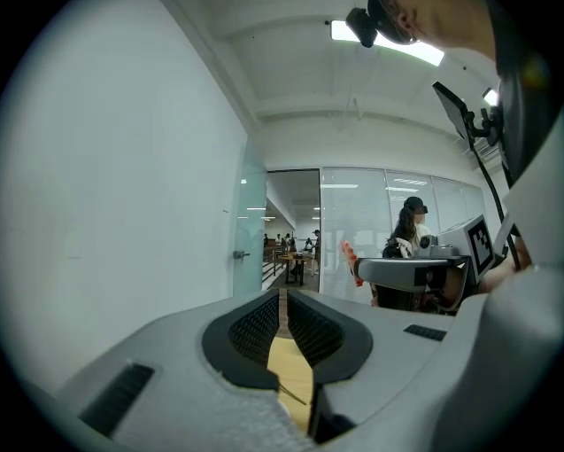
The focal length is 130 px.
In this picture, how far from the camera is the spot at x=168, y=159? Measure in m. Roughly is fine. Format: JSON -> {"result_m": 0.6}
Find the depth of the spot at x=246, y=168. Measure in m. Roughly is fine. Format: JSON -> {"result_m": 1.5}
From the spot at x=282, y=145, how far is the spot at x=304, y=270? Measure in m. Roughly is fine. Format: JSON -> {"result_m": 3.3}
